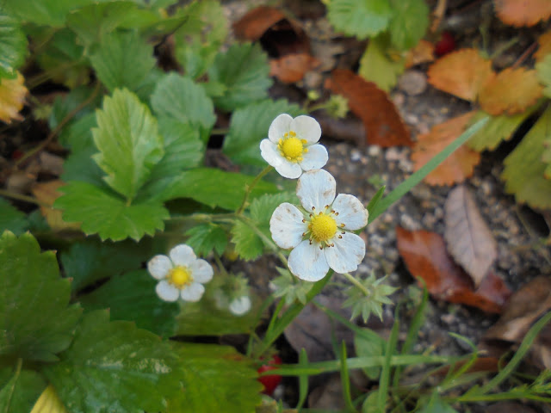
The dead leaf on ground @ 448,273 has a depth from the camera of 7 inches.
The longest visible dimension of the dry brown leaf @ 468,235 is 1 inch.
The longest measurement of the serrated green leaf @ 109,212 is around 1 inch.
